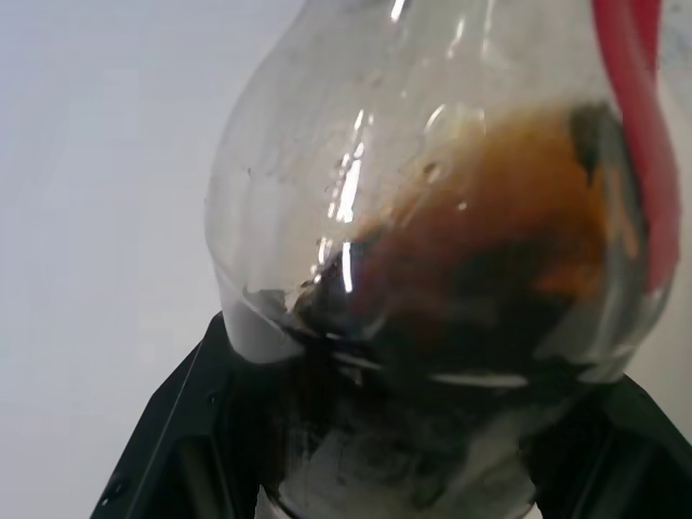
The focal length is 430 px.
Q1. what depth is point (599, 477) at
No need to be exact. Tell me briefly.
A1. Approximately 7 cm.

Q2. Looking at this photo, what's the depth of point (228, 337)? No need to be exact. Answer in a sentence.
A2. Point (228, 337) sits about 7 cm away.

Q3. What distance is point (589, 457) from the camera at? No need to be exact. Answer in a sentence.
A3. It's 7 cm away.

Q4. I'd like the distance from the camera to point (596, 457). No need to be exact. Answer in a sentence.
A4. The camera is 7 cm from point (596, 457).

Q5. Between point (599, 477) and point (191, 358), what's the distance? No need to be exact. Tell me briefly.
A5. Around 7 cm.

Q6. Work out how far point (191, 358) is from the camera's viewpoint. No need to be exact. Answer in a sentence.
A6. That's 7 cm.

